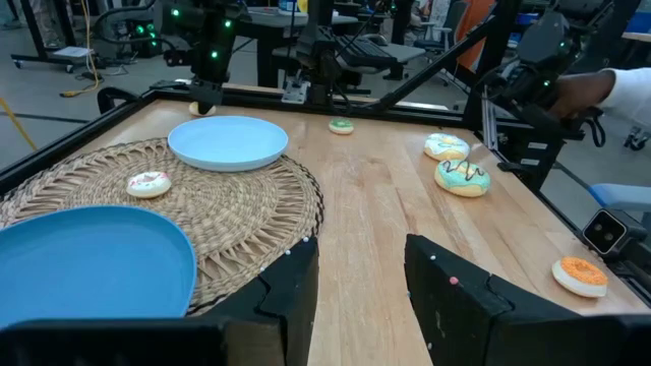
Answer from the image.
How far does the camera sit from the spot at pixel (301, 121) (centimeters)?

69.3 centimeters

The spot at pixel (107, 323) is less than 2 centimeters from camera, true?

no

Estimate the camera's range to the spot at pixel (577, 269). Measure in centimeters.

34.6 centimeters

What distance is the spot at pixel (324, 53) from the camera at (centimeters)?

68.2 centimeters

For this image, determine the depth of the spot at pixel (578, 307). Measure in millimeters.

328 millimeters

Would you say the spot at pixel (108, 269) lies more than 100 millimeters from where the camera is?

yes

